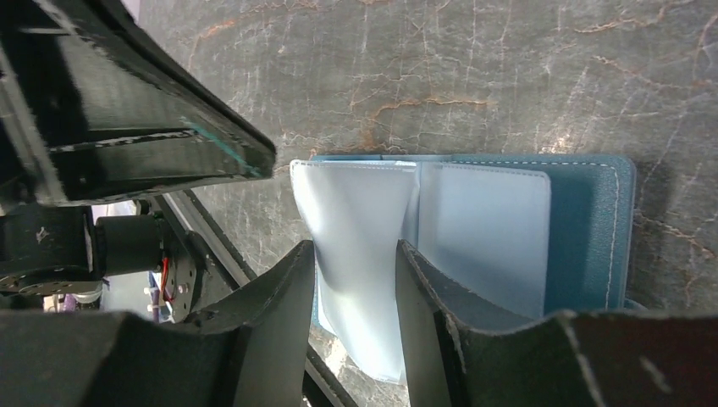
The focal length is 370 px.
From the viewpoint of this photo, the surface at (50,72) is 127 millimeters away.
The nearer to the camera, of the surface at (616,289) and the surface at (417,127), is the surface at (616,289).
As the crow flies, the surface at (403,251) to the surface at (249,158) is 78 millimeters.
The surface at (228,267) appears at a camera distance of 326 millimeters.
